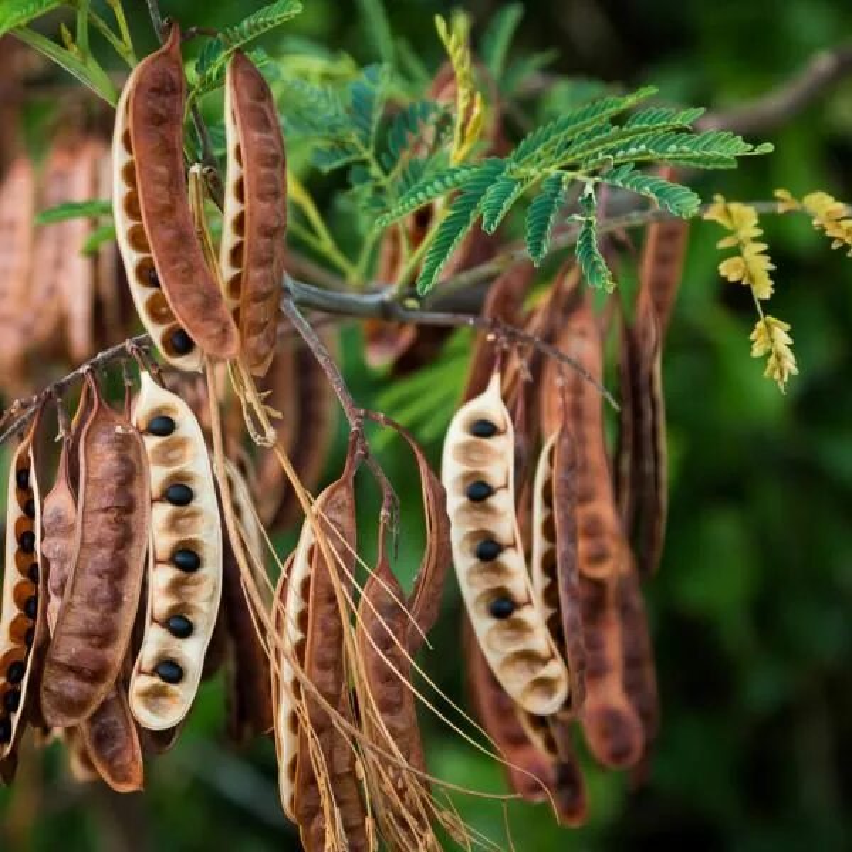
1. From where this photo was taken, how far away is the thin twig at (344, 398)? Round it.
Maybe 51 centimetres.
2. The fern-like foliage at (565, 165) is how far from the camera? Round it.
About 58 centimetres.
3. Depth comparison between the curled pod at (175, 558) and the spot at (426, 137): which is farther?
The spot at (426, 137) is deeper.
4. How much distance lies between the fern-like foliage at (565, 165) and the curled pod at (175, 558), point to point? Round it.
Somewhere around 14 centimetres.
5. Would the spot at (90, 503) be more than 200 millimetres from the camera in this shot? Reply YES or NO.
YES
